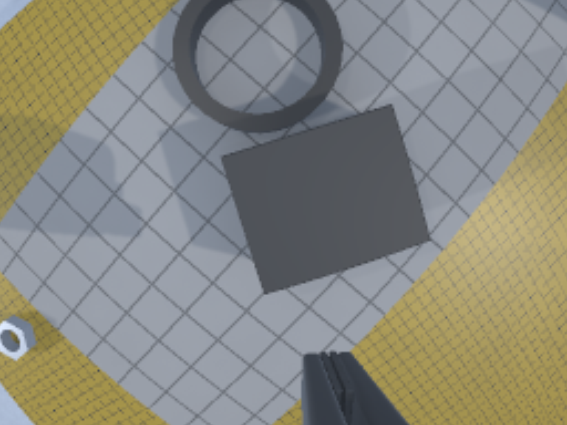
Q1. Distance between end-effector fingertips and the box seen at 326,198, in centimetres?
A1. About 9.2 centimeters.

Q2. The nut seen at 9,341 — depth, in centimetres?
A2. Maybe 27.1 centimeters.

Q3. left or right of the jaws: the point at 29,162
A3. Should be left.

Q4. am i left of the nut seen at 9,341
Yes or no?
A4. No.

